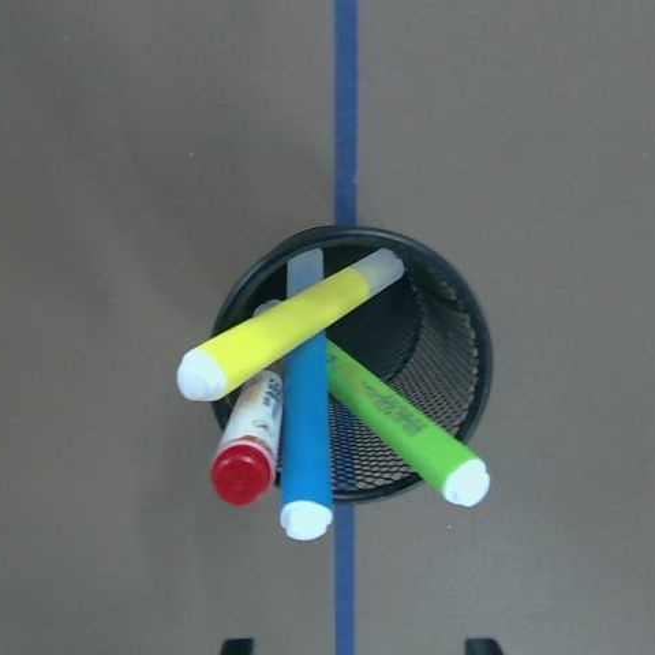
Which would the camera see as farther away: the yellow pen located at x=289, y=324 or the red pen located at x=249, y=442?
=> the yellow pen
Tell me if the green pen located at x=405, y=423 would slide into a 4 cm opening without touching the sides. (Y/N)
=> Y
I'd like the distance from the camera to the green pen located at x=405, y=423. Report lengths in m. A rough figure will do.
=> 0.20 m
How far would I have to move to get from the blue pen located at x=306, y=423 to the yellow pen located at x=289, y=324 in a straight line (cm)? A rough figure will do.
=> 3 cm
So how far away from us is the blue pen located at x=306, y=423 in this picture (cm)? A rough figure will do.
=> 20 cm
